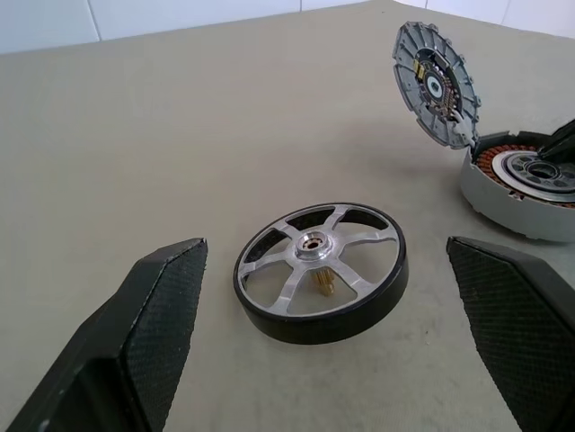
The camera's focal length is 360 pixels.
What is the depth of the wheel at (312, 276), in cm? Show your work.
Real size ≈ 7.6 cm
Edges: (240, 301), (405, 246)
Size in pixels = √((405 - 240)² + (301 - 246)²) = 174 px
Depth = focal length × real size / size in pixels = 360 × 7.6 / 174 = 15.7 cm
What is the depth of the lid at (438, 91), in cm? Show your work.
Real size ≈ 8.7 cm
Edges: (410, 22), (461, 148)
Size in pixels = √((461 - 410)² + (148 - 22)²) = 136 px
Depth = focal length × real size / size in pixels = 360 × 8.7 / 136 = 23.0 cm
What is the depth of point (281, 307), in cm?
14.9
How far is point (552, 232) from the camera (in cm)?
20.0
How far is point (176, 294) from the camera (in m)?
0.078
